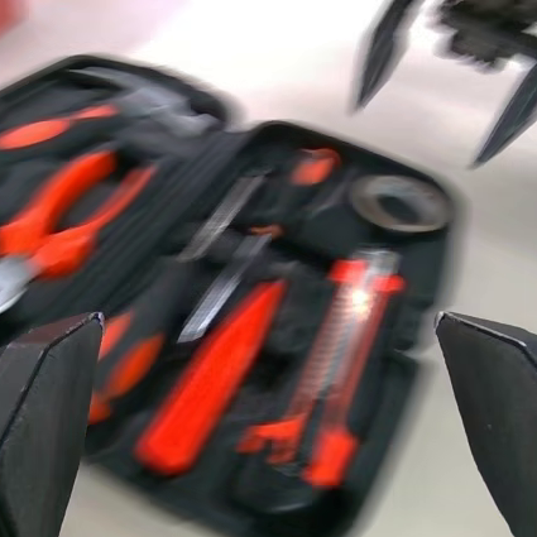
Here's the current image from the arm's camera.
Operator: How broad is the handle at pixel (x=173, y=439) (millimetres)?
Robot: 23 mm
Operator: Farther one, the orange-handled pliers or the handle at pixel (x=173, y=439)?
Robot: the orange-handled pliers
